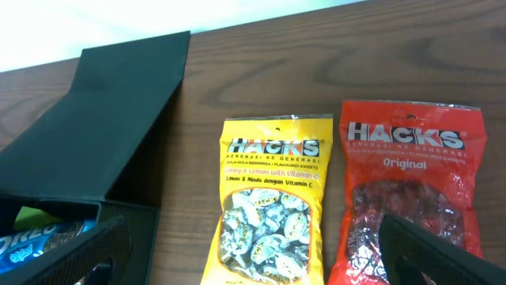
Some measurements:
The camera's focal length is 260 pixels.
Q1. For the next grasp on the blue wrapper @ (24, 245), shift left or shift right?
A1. Hmm, left.

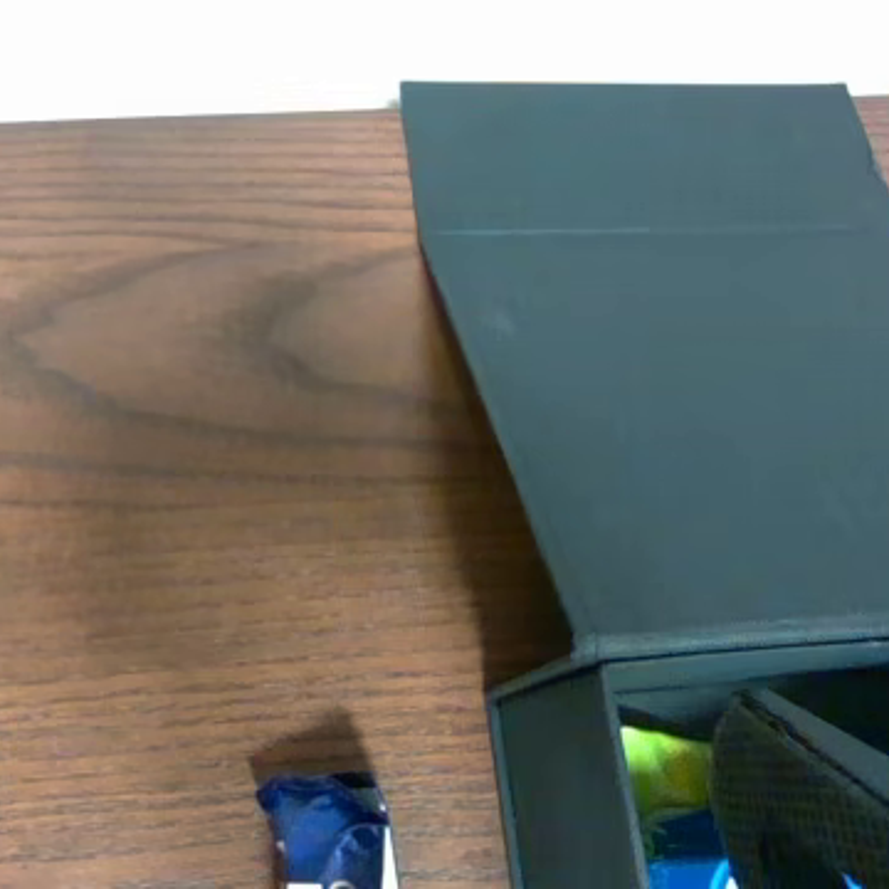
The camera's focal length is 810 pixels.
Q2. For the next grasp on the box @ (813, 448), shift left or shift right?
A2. Hmm, right.

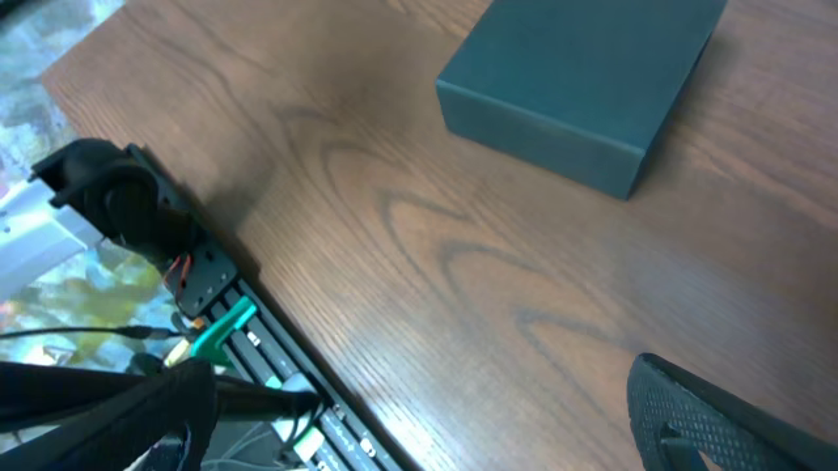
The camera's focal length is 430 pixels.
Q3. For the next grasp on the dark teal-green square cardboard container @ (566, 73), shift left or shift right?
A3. Hmm, right.

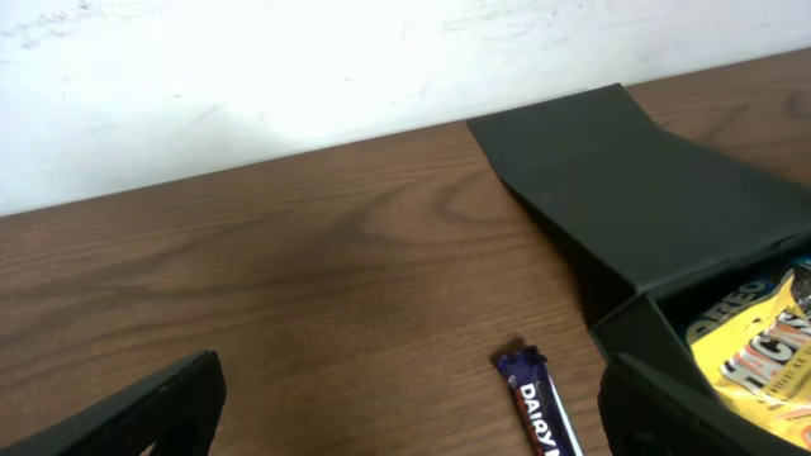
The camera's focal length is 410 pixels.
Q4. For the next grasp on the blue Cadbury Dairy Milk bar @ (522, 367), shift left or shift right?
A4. Hmm, right.

